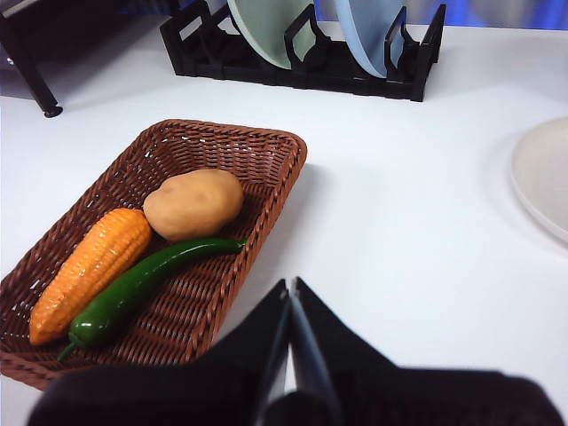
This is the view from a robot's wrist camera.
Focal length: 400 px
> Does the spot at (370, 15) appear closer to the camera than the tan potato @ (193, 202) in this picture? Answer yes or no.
no
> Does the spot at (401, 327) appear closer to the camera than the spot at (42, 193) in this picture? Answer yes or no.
yes
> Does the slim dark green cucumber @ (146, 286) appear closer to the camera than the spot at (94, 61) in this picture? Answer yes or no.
yes
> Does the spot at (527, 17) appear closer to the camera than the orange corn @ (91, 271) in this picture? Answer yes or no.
no
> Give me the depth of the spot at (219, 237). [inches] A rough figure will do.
16 inches
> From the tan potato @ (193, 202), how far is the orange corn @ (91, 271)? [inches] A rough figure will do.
4 inches
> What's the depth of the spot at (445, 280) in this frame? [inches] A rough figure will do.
14 inches
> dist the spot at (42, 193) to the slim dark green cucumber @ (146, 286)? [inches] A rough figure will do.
10 inches
